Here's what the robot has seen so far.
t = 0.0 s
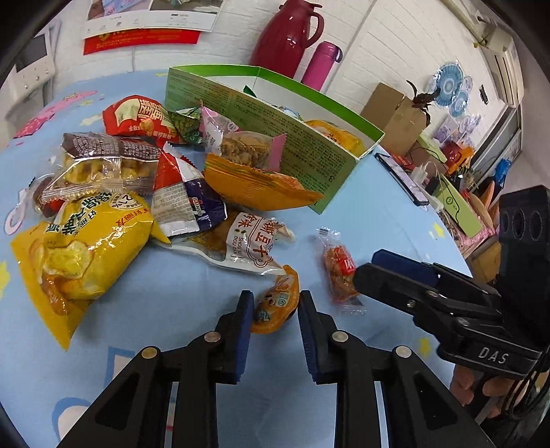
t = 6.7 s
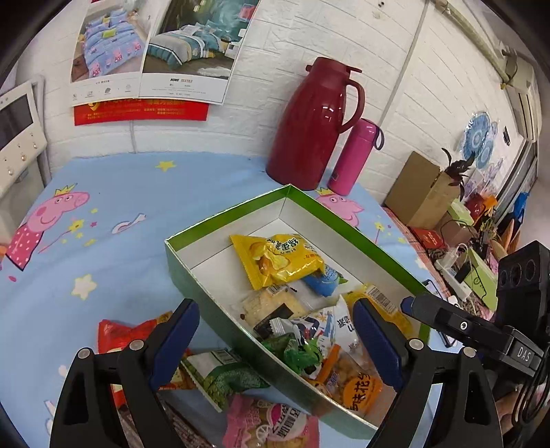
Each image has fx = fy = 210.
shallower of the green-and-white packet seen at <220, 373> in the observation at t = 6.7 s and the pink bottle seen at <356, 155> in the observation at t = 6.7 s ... The green-and-white packet.
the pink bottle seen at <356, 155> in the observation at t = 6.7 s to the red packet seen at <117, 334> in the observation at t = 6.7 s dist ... 52 cm.
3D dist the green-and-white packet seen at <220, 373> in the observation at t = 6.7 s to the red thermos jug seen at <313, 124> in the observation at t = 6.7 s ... 43 cm.
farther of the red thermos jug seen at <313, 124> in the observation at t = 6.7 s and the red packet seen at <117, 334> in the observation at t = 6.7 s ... The red thermos jug.
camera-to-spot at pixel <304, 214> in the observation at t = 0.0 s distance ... 20 cm.
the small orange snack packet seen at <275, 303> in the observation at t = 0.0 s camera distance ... 12 cm.
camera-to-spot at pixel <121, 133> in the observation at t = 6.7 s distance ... 35 cm.
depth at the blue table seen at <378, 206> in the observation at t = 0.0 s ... 26 cm.
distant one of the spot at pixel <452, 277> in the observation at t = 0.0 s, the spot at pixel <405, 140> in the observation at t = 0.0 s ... The spot at pixel <405, 140> in the observation at t = 0.0 s.
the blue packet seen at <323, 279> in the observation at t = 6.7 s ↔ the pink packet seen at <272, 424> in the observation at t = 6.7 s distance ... 18 cm.
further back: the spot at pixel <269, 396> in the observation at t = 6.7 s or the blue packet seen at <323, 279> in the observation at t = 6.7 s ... The blue packet seen at <323, 279> in the observation at t = 6.7 s.
